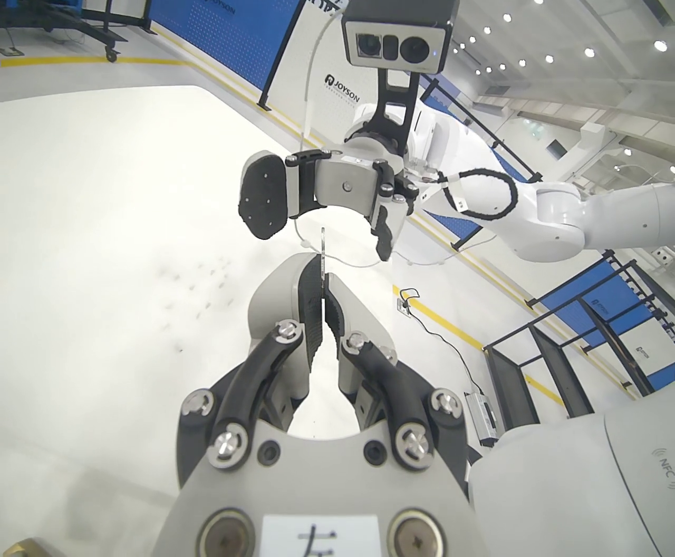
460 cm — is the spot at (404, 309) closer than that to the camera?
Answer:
yes
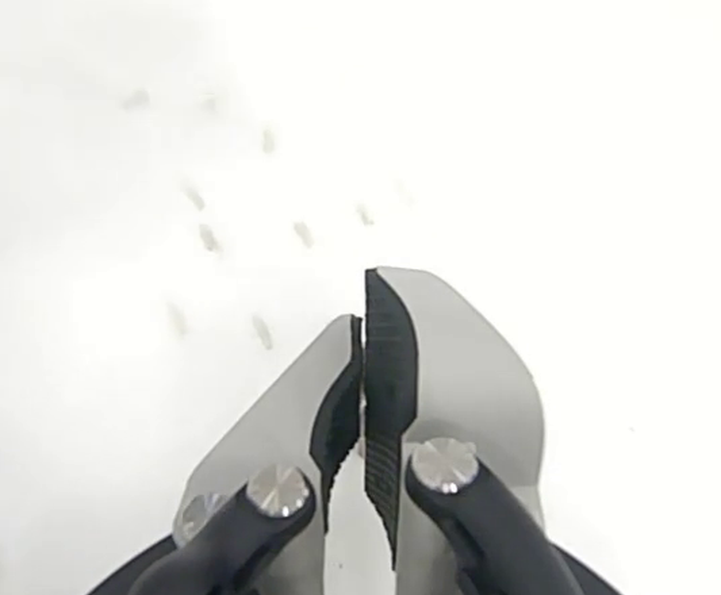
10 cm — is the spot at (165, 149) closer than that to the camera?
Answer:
no
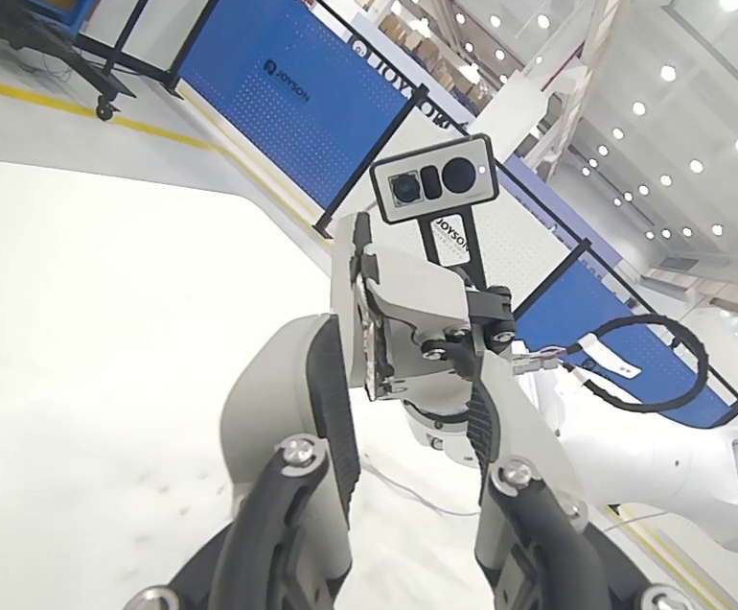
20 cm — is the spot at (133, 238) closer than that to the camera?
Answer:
no
